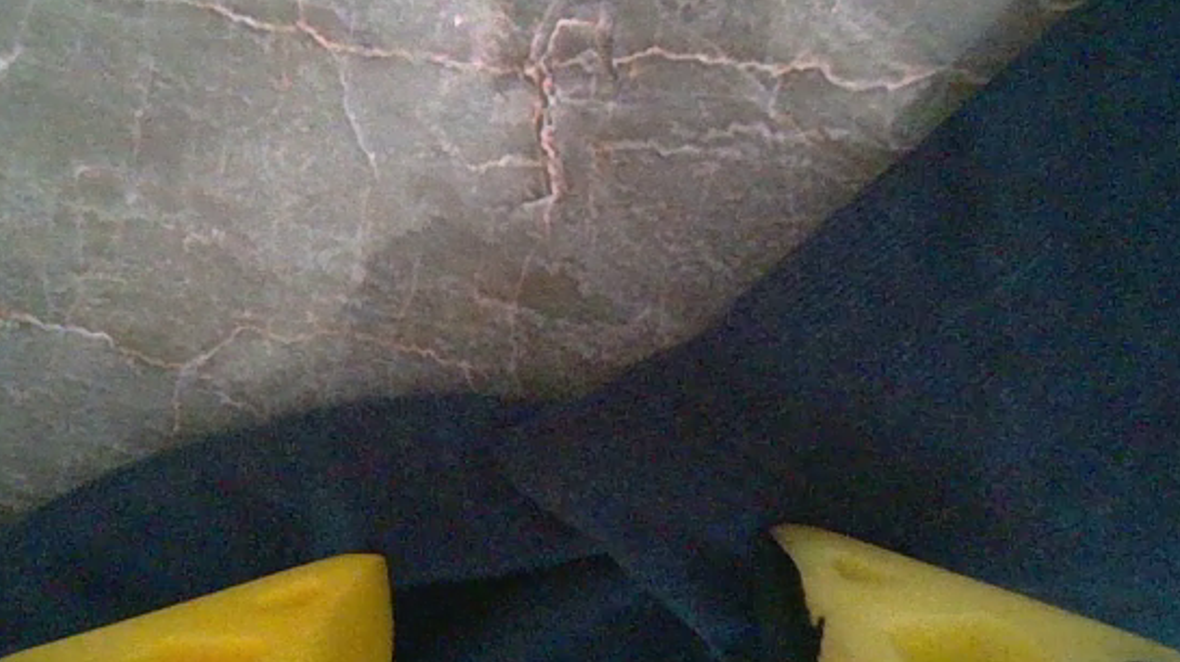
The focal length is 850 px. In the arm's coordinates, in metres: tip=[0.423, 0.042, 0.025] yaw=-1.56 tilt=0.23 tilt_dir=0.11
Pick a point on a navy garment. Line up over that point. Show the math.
Navy garment: pixel (994, 379)
Where the gripper would land: (571, 546)
Offset right in the image ≈ 0.044 m
Offset up in the image ≈ 0.022 m
Image right, in the arm's axes = (cos(yaw), sin(yaw)) = (cos(-1.56), sin(-1.56)) = (0.011, -1.000)
Image up, in the arm's axes = (-sin(yaw), cos(yaw)) = (1.000, 0.011)
Move = offset right × image right + offset up × image up = 0.044 × (0.011, -1.000) + 0.022 × (1.000, 0.011) = (0.022, -0.044) m
New position = tip + move = (0.423, 0.042) + (0.022, -0.044) = (0.445, -0.002) m
Distance to move = √(0.022² + (-0.044)²) = 0.049 m
Lined up before the move (within 0.02 m)? 0.049 ≥ 0.02, so no
